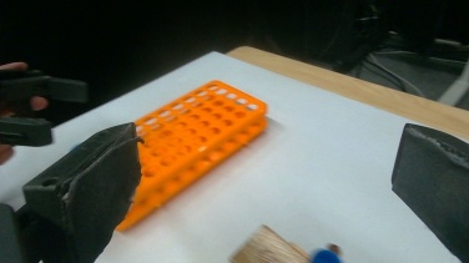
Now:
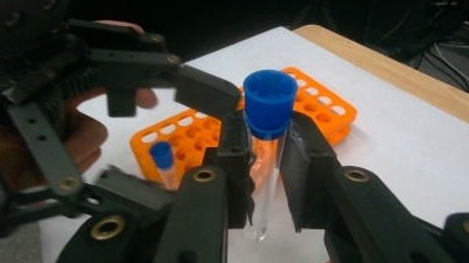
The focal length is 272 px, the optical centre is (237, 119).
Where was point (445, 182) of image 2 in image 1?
[346, 151]
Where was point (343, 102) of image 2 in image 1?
[256, 100]
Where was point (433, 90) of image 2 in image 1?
[342, 83]
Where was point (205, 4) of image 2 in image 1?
[153, 44]
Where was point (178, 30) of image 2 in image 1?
[131, 70]
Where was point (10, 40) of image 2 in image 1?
out of view
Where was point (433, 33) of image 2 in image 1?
[365, 43]
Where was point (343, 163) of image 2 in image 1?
[264, 151]
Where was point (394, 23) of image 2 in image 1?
[329, 39]
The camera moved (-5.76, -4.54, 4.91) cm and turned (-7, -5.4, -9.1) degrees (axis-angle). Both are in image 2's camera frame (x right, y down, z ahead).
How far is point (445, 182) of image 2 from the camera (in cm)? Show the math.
Match in image 1: (346, 151)
Lens distortion: small
Corrected for the turn = (346, 151) rotated by (7, 5.4, 9.1) degrees = (371, 138)
Parallax in x = 371 - 445 = -74 px
Pixels from centre = 371 - 237 = 134 px
Depth = (focal length * move right - pixels from centre * move ahead) / parallax = (272 * (-5.76) - 134 * 4.91) / (-74) = (-1566.72 - 657.94) / (-74) = -2224.66 / (-74) = 30.1 cm
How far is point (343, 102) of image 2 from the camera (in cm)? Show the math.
Match in image 1: (256, 100)
Lens distortion: small
Corrected for the turn = (256, 100) rotated by (7, 5.4, 9.1) degrees = (288, 71)
Parallax in x = 288 - 343 = -55 px
Pixels from centre = 288 - 237 = 51 px
Depth = (focal length * move right - pixels from centre * move ahead) / parallax = (272 * (-5.76) - 51 * 4.91) / (-55) = (-1566.72 - 250.41) / (-55) = -1817.13 / (-55) = 33.0 cm
